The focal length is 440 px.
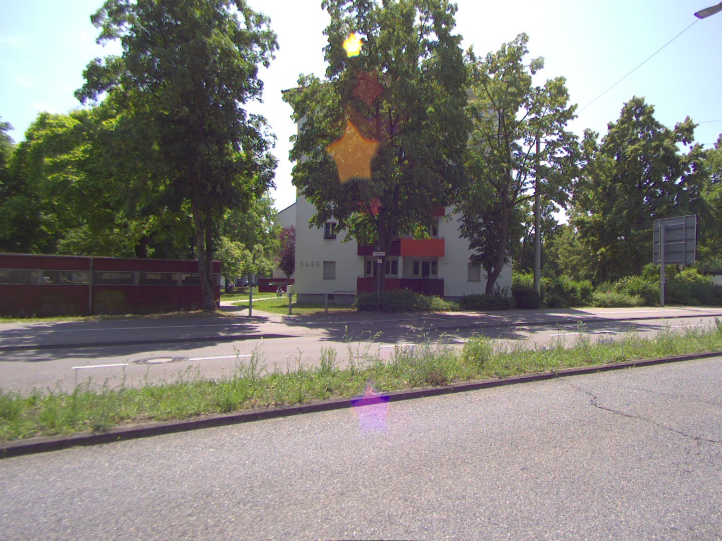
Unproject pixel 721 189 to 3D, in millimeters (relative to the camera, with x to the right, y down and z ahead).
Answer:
(30353, -6566, 36176)

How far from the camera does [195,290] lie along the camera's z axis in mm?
19350

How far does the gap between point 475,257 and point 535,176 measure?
5158 millimetres

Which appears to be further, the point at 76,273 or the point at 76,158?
the point at 76,158

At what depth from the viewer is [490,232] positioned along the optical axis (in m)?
24.6

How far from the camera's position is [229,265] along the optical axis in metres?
45.4

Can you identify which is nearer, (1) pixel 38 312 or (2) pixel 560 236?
(1) pixel 38 312

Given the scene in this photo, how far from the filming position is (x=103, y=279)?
1778cm

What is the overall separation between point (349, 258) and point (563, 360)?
24775 millimetres

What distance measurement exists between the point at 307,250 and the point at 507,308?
15726mm

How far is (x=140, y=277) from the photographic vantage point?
723 inches

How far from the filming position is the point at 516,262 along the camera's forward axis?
63858 mm

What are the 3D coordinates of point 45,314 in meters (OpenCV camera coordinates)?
(-8.69, 1.18, 12.65)

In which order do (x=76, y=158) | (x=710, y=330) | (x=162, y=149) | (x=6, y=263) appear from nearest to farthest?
(x=710, y=330) < (x=162, y=149) < (x=6, y=263) < (x=76, y=158)

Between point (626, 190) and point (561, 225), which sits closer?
point (626, 190)

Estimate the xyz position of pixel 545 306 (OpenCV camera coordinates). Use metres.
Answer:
(9.19, 1.73, 21.70)

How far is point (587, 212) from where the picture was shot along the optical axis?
41.1m

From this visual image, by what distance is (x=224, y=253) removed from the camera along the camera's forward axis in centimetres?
4411

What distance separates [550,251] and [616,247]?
57.4 feet

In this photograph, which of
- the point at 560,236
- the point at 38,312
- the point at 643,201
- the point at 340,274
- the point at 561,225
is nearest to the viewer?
the point at 38,312

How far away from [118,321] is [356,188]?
1038 cm

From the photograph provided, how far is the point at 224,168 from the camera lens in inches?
709

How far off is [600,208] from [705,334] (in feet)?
114
